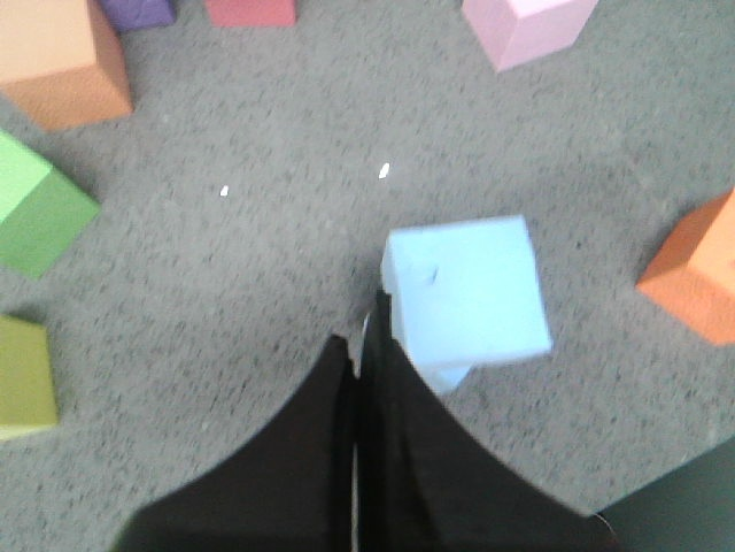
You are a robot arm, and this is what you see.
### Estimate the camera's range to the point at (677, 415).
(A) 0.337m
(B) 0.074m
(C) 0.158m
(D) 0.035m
(A) 0.337m

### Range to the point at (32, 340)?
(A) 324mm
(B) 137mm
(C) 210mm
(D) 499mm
(A) 324mm

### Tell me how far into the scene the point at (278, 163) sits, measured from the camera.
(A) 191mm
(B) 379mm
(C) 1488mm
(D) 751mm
(B) 379mm

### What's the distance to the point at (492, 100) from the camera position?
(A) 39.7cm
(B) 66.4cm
(A) 39.7cm

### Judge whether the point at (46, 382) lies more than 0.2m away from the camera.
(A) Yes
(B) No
(A) Yes

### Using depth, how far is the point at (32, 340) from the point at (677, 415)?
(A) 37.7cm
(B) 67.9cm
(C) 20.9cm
(A) 37.7cm

